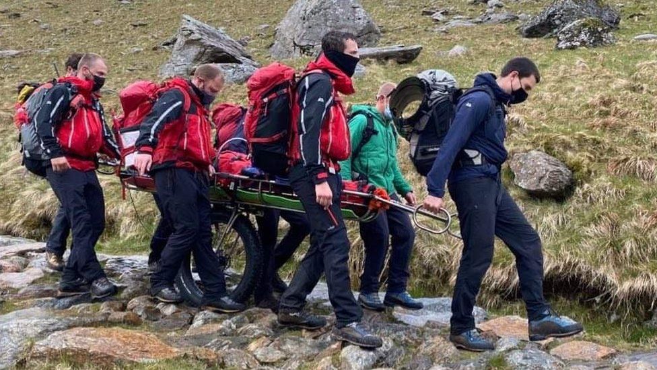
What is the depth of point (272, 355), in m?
6.922
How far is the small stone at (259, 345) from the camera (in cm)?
714.1
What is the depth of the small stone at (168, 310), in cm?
844.5
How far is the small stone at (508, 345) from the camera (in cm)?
682.0
